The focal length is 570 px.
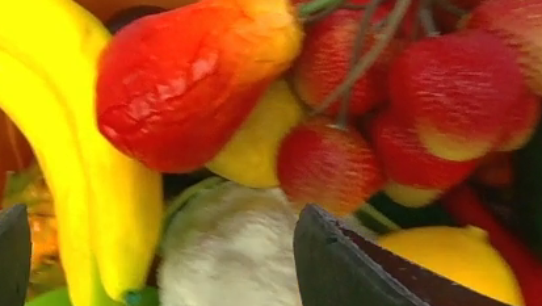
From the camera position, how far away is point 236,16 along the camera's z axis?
184 mm

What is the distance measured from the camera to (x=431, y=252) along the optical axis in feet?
0.682

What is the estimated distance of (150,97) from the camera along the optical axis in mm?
182

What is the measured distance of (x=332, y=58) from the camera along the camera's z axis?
0.206 metres

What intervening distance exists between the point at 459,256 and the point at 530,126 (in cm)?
6.2

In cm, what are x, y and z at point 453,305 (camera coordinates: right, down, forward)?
(2.6, 2.2, 8.8)

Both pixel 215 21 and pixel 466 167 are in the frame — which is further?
pixel 466 167

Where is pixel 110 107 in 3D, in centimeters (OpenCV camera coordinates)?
(-5.5, -1.6, 18.7)

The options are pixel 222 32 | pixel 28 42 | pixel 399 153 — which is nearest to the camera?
pixel 222 32

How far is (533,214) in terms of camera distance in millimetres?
231

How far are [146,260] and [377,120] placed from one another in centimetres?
9.7

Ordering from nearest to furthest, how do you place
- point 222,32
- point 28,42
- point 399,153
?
1. point 222,32
2. point 399,153
3. point 28,42

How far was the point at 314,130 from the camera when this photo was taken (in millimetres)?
211

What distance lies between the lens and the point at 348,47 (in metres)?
0.204

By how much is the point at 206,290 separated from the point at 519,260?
12.4 cm

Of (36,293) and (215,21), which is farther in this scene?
(36,293)

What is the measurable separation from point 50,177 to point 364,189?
13.4 centimetres

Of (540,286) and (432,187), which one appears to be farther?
(540,286)

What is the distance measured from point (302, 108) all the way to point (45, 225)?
136 millimetres

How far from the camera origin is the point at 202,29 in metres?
0.183

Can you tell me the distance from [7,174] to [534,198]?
0.811ft

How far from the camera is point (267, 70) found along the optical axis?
187 mm

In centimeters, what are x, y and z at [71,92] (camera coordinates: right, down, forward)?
(-8.3, -2.5, 22.7)
